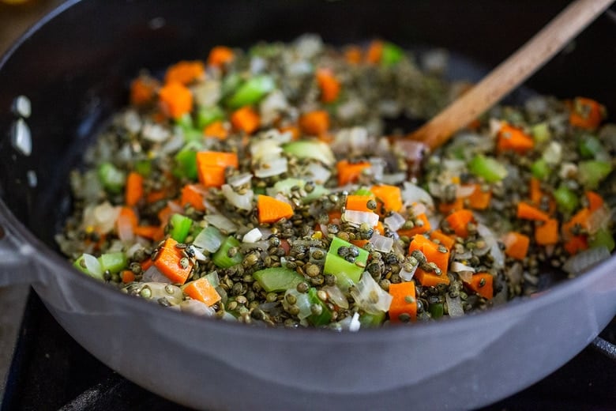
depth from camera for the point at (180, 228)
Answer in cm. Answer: 34.7cm
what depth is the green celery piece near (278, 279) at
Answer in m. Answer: 0.321m
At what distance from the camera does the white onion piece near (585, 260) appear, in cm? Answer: 36.4cm
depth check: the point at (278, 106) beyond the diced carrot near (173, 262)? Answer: yep
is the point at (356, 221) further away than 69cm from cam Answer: nope
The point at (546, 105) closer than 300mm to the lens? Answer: nope
